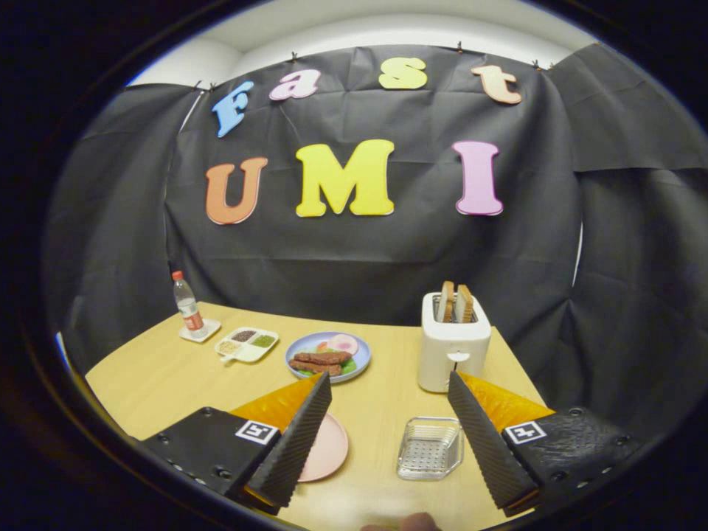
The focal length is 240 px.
(1) Locate the sectioned tray and estimate the distance from the camera (cm). If it isn't there, say "skip".
Solution: 246,344, 55 cm
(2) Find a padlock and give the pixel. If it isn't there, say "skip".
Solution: skip
(3) At which pixel can you see the white toaster, and how far away, in cm? If it isn't there, say "skip".
Solution: 453,352, 33 cm
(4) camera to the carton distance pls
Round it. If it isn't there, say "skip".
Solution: skip
(5) Does this frame include the wooden table?
Solution: yes
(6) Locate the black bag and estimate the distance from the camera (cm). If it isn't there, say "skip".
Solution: skip
